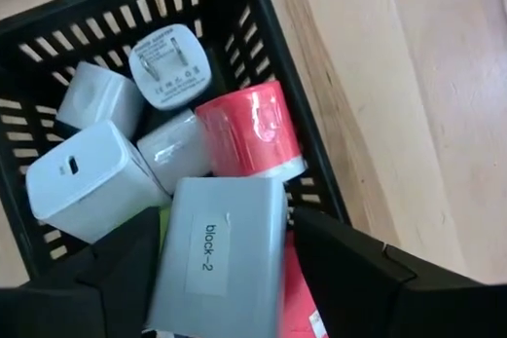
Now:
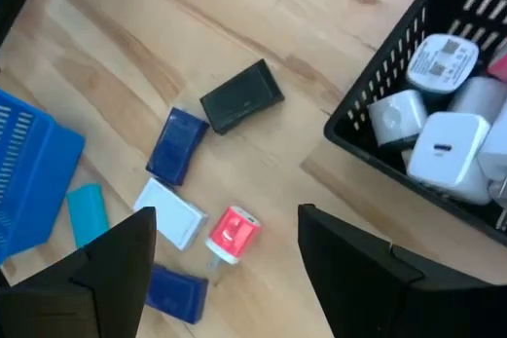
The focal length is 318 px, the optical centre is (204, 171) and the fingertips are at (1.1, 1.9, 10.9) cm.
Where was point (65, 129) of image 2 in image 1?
out of view
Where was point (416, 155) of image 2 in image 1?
[40, 163]
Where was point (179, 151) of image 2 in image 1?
out of view
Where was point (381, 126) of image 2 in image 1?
[69, 97]
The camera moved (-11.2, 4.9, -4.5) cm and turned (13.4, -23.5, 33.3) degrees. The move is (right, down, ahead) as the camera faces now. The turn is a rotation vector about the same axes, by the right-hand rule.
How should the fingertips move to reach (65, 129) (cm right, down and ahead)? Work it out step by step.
In image 1: out of view, so can't triangulate
Depth: about 30.8 cm
Right of the camera = (x - centre x) * depth / focal length = (65 - 204) * 30.8 / 318 = -13.5 cm
Down from the camera = (y - centre y) * depth / focal length = (129 - 171) * 30.8 / 318 = -4.1 cm
From the fingertips = (right, down, depth) - fingertips = (-13.5, -4.1, 30.8) - (1.1, 1.9, 10.9) = (-14.6, -6.0, 19.9) cm
Is that point where the fingertips would close? no
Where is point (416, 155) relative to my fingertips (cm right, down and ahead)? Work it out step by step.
In image 1: (40, 163)
Lens distortion: small
With the camera's turn undone = (40, 163) rotated by (-13.4, 23.5, -33.3) degrees = (214, 283)
Shift in x = 214 - 416 = -202 px
Pixels from centre = 214 - 204 = 10 px
Depth = (focal length * move right - pixels from centre * move ahead) / shift = (318 * (-11.2) - 10 * (-4.5)) / (-202) = (-3561.6 - (-45)) / (-202) = -3516.6 / (-202) = 17.4 cm
Right of the camera = (x - centre x) * depth / focal length = (416 - 204) * 17.4 / 318 = 11.6 cm
Down from the camera = (y - centre y) * depth / focal length = (155 - 171) * 17.4 / 318 = -0.9 cm
From the fingertips = (right, down, depth) - fingertips = (11.6, -0.9, 17.4) - (1.1, 1.9, 10.9) = (10.5, -2.8, 6.5) cm
Is that point where the fingertips would close? no
